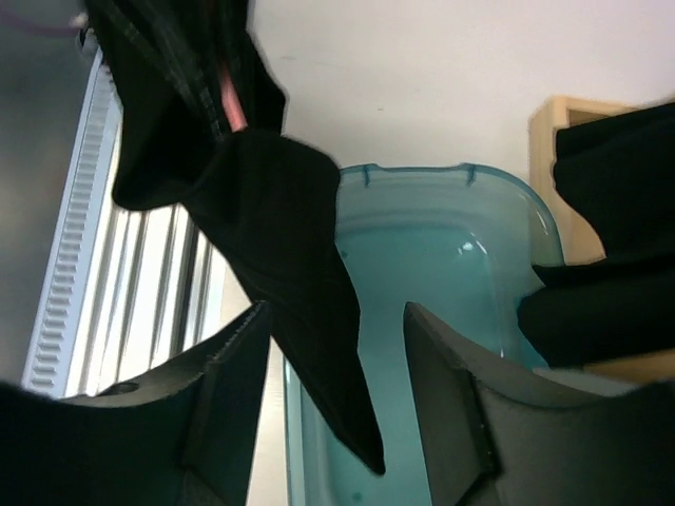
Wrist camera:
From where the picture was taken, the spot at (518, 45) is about 51 centimeters away.
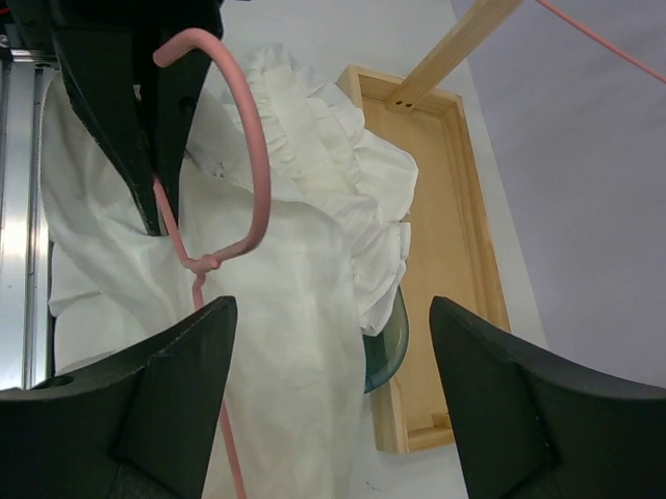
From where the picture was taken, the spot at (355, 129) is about 44 centimeters away.
